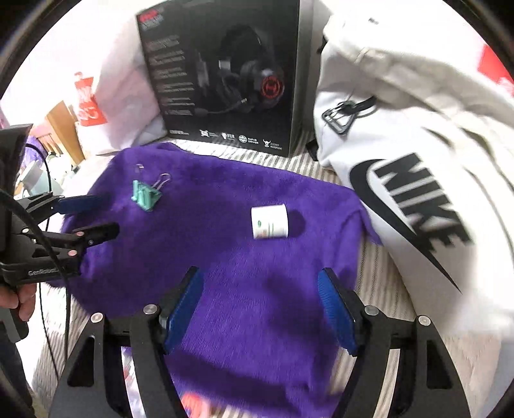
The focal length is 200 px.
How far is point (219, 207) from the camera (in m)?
0.21
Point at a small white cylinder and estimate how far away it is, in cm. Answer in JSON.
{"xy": [270, 222], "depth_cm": 17.4}
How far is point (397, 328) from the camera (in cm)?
6.2
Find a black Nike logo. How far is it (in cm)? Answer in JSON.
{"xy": [417, 205], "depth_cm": 11.5}
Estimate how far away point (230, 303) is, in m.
0.16
